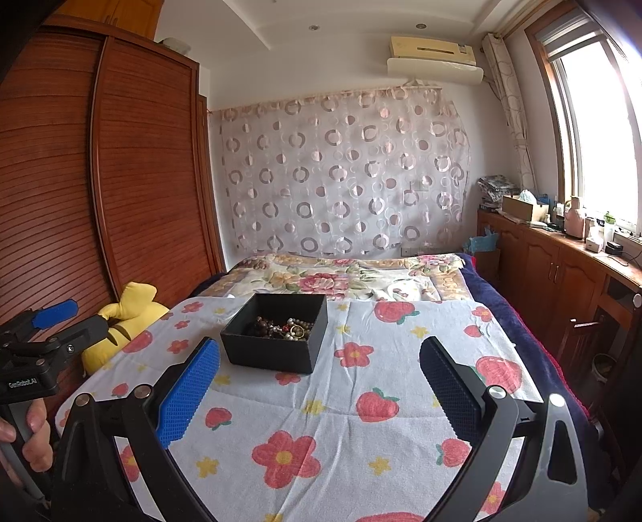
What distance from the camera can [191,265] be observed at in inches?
48.31

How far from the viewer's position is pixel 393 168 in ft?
6.264

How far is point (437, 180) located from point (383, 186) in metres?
0.490

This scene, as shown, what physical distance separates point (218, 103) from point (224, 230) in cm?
133.9

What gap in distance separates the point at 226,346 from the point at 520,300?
1.748m

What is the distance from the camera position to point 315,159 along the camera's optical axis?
1996 mm

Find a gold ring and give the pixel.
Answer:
(299, 331)

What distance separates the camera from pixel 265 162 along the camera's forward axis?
2068 mm

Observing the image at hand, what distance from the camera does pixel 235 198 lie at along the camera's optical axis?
2.226 meters

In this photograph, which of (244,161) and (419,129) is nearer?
(419,129)

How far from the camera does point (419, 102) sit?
164.6 cm

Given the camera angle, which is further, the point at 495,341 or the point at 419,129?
the point at 419,129

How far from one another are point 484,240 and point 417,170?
2.662 feet

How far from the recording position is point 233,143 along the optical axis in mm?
2037

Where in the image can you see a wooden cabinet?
(561, 273)

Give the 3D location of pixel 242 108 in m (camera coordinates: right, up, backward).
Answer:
(-0.738, 1.548, -1.904)

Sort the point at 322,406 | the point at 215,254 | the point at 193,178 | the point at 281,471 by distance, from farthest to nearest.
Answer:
the point at 215,254, the point at 193,178, the point at 322,406, the point at 281,471

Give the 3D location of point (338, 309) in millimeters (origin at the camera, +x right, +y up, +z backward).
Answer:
(35, -73, -459)

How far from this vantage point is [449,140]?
170.9 centimetres
